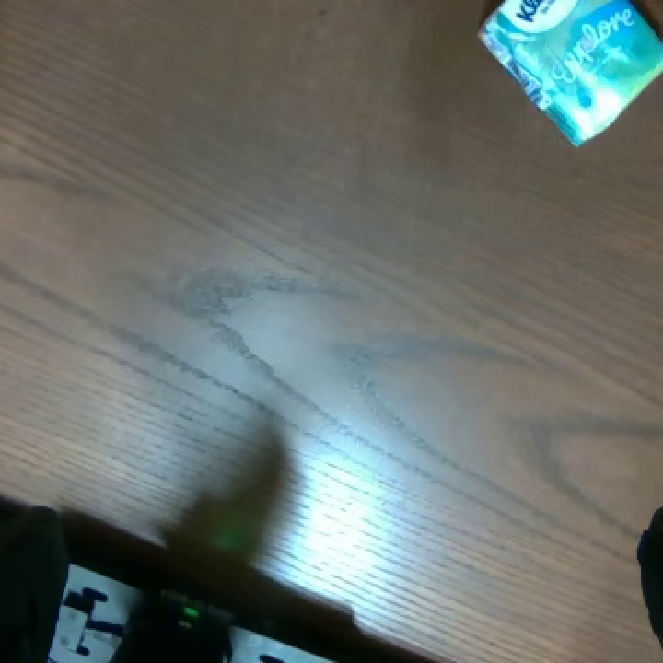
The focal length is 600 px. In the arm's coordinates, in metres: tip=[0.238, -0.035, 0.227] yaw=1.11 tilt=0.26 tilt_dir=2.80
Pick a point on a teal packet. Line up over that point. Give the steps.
Teal packet: at (582, 52)
Spot straight below the gripper: (357, 309)
Error right in the image ≈ 0.101 m
Error up in the image ≈ 0.125 m
Image right, in the arm's axes = (cos(yaw), sin(yaw)) = (cos(1.11), sin(1.11)) = (0.445, 0.896)
Image up, in the arm's axes = (-sin(yaw), cos(yaw)) = (-0.896, 0.445)
Move = error right × image right + error up × image up = 0.101 × (0.445, 0.896) + 0.125 × (-0.896, 0.445) = (-0.067, 0.146) m
Target = tip + move = (0.238, -0.035) + (-0.067, 0.146) = (0.171, 0.111) m
Length of the move = √((-0.067)² + 0.146²) = 0.161 m
Already lined up (within 0.02 m)? 0.161 ≥ 0.02, so no
